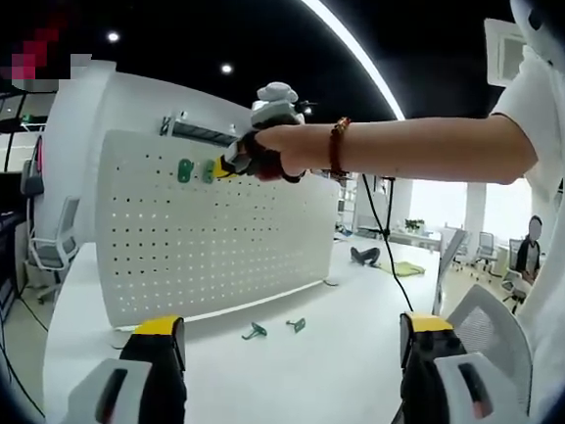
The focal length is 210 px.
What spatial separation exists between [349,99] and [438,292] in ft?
10.990

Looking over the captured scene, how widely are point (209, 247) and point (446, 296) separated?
3506 mm

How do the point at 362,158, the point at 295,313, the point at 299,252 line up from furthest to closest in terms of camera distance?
the point at 299,252 → the point at 295,313 → the point at 362,158

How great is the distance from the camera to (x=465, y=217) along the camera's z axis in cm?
394.4

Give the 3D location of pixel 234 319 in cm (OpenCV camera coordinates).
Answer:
(-11.2, 24.5, 42.1)

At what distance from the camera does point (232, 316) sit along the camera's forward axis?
432mm

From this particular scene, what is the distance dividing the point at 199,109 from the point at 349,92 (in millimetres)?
2418

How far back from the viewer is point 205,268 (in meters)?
0.404

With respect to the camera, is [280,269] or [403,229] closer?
[280,269]

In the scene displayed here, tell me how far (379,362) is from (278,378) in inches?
7.71

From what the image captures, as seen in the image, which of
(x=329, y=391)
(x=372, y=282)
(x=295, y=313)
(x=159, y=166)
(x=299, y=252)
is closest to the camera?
(x=329, y=391)

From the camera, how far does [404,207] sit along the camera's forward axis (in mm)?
5096

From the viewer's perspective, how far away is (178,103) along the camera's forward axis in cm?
237.1

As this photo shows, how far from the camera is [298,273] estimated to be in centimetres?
62.8

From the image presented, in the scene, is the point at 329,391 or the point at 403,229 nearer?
the point at 329,391

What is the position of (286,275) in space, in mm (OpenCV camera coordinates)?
(11, 186, 588)

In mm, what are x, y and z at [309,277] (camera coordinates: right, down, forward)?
(93, 224, 679)

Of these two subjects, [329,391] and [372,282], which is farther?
[372,282]

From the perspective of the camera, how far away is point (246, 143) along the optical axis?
29.1cm

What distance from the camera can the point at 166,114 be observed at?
228.9 centimetres

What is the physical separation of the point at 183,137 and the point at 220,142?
555 mm

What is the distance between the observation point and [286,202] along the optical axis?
55.1 centimetres

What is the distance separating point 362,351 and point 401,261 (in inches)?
35.45
